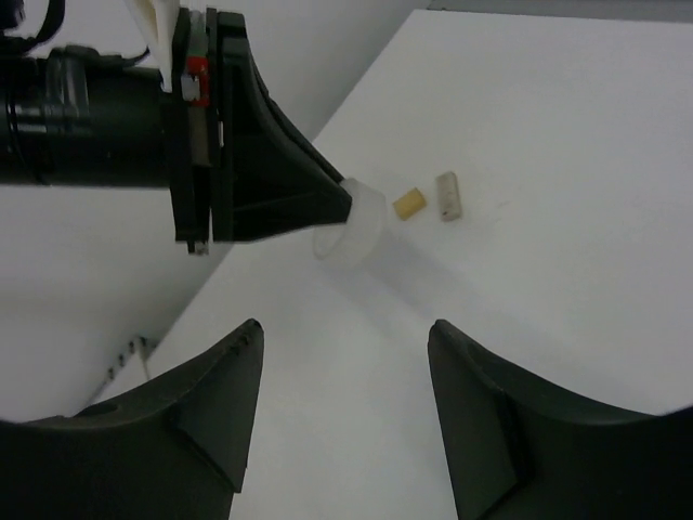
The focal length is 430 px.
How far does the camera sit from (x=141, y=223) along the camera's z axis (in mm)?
660

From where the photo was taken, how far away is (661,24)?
38.0cm

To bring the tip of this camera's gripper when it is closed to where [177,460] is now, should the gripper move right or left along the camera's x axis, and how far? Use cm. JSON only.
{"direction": "left", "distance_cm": 2.9}

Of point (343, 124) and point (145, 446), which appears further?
point (343, 124)

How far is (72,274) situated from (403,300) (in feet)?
1.718

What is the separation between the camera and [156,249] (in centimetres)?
69.2

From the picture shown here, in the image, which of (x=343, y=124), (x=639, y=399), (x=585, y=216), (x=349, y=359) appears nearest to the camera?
(x=639, y=399)

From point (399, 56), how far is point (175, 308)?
0.557 m

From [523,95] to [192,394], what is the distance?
0.460 metres

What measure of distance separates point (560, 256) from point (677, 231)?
7.9cm

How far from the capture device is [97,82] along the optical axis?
175 mm

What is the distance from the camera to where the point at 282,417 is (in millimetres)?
454

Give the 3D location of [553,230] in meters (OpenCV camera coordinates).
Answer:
(0.171, -0.028, 0.359)

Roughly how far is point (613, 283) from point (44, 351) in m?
0.782

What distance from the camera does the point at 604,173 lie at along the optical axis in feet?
1.158

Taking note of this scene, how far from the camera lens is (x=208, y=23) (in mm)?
189

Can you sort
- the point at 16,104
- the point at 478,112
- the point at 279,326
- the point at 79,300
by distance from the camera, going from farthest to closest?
the point at 79,300, the point at 279,326, the point at 478,112, the point at 16,104

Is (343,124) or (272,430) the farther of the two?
(343,124)

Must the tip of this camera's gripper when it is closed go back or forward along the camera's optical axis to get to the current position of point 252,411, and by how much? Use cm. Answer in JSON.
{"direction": "back", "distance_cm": 2.0}

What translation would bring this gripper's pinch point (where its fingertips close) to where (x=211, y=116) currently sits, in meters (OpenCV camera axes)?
(-0.055, -0.083, 0.024)

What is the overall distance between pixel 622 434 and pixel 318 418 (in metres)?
0.408

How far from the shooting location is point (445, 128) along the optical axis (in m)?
0.489

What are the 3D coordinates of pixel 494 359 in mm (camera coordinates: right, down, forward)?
(35, 23, 104)

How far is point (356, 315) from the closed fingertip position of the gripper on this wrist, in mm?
305

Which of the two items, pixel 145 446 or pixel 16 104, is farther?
pixel 16 104

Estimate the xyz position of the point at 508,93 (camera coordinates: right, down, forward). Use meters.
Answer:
(0.168, -0.182, 0.454)

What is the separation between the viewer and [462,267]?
1.306ft
